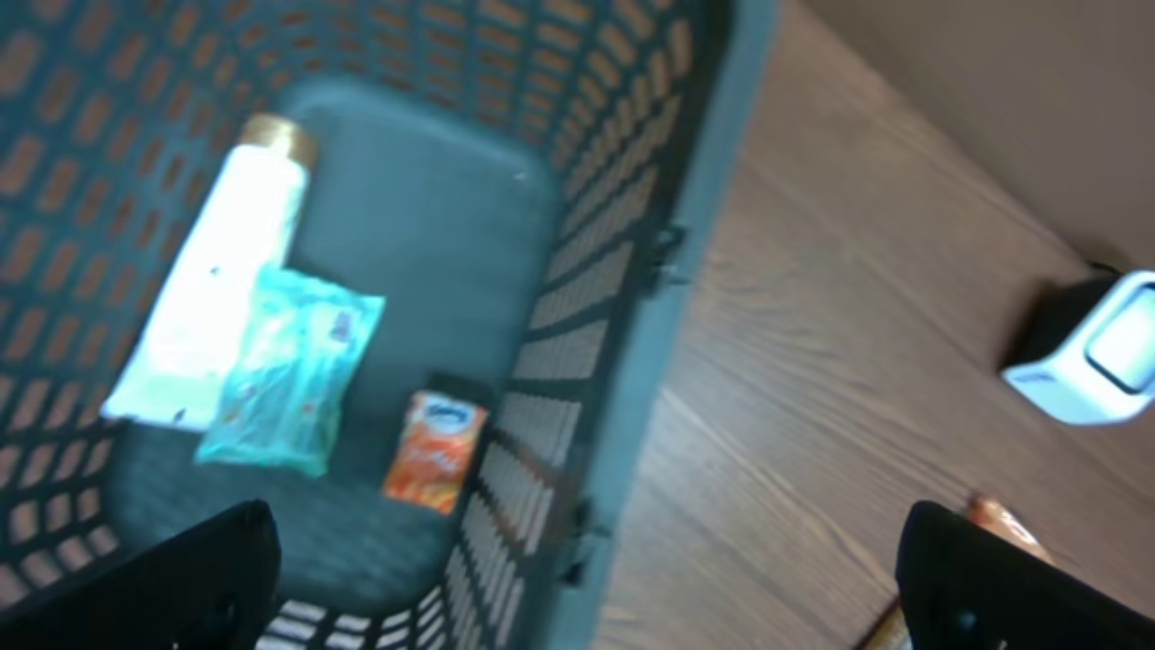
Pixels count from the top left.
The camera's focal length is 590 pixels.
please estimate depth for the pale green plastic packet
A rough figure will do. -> 38 cm
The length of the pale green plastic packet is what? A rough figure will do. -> 13 cm
